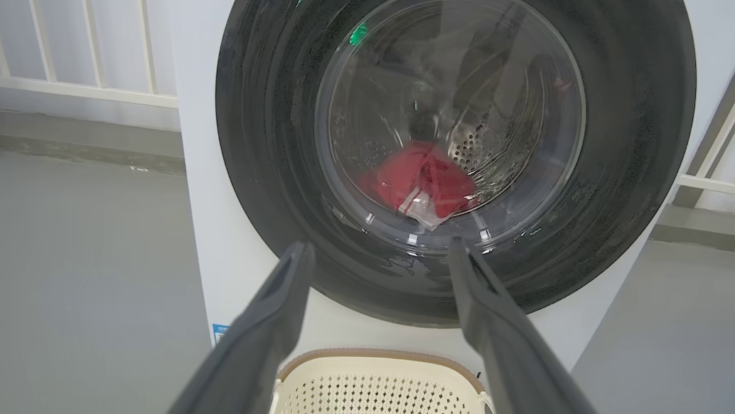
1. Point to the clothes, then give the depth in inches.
<420, 185>, 19.2 inches
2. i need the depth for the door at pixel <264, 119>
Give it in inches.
13.8 inches.
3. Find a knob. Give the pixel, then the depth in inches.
The camera can't see the knob from here.
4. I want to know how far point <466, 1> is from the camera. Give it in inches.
12.2 inches.
